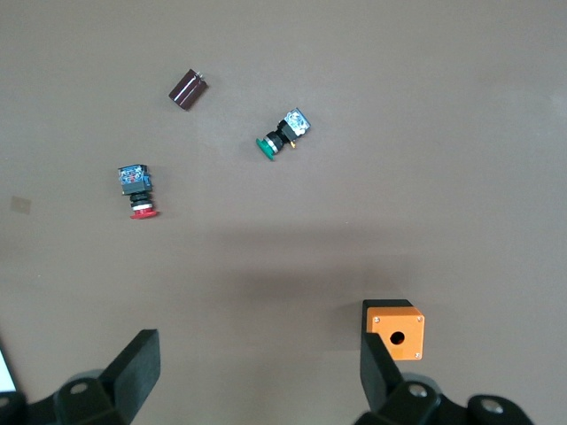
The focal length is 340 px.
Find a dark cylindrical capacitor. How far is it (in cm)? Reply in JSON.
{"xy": [191, 86], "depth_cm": 48.8}
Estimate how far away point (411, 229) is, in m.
0.546
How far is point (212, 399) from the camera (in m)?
0.586
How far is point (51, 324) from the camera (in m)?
0.563
